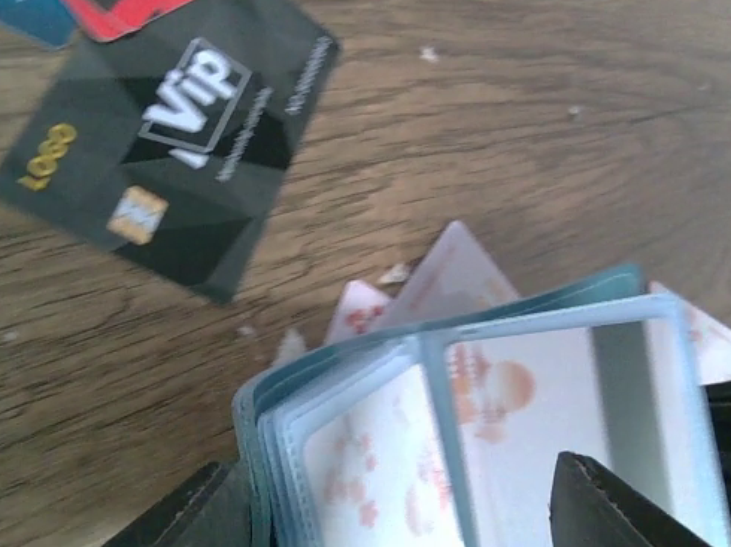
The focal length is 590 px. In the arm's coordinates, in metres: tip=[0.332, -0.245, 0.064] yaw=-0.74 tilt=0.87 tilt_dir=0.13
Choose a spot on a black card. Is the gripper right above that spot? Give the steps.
Black card: pixel (155, 152)
Spot straight below the gripper: (323, 477)
Gap right in the image: about -0.029 m
Gap up in the image: about 0.071 m
Image right, in the arm's axes = (cos(yaw), sin(yaw)) = (cos(-0.74), sin(-0.74)) = (0.738, -0.674)
Image up, in the arm's axes = (-sin(yaw), cos(yaw)) = (0.674, 0.738)
Move = gap right * image right + gap up * image up = -0.029 * (0.738, -0.674) + 0.071 * (0.674, 0.738) = (0.026, 0.072) m
New position = tip + move = (0.332, -0.245) + (0.026, 0.072) = (0.358, -0.173) m
Distance to move = sqrt(0.026^2 + 0.072^2) = 0.077 m
Lined up (within 0.02 m)? 0.077 >= 0.02, so no
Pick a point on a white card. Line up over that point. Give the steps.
White card: pixel (718, 346)
Spot straight below the gripper: (323, 477)
Gap right in the image: about 0.230 m
Gap up in the image: about 0.038 m
Image right, in the arm's axes = (cos(yaw), sin(yaw)) = (cos(-0.74), sin(-0.74)) = (0.738, -0.674)
Image up, in the arm's axes = (-sin(yaw), cos(yaw)) = (0.674, 0.738)
Move = gap right * image right + gap up * image up = 0.230 * (0.738, -0.674) + 0.038 * (0.674, 0.738) = (0.195, -0.127) m
New position = tip + move = (0.332, -0.245) + (0.195, -0.127) = (0.527, -0.372) m
Distance to move = sqrt(0.195^2 + (-0.127)^2) = 0.233 m
Already lined up (within 0.02 m)? 0.233 >= 0.02, so no
